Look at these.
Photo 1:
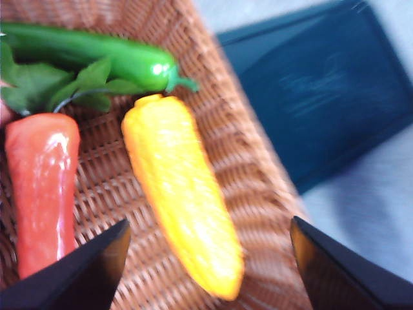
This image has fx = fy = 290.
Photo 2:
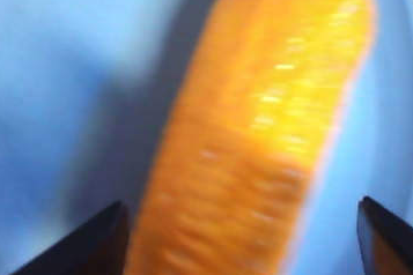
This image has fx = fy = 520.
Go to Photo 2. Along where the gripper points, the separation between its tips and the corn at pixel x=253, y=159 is 1.9 inches.
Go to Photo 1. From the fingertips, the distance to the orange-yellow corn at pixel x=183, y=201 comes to 2.4 inches.
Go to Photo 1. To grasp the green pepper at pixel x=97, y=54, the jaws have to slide left.
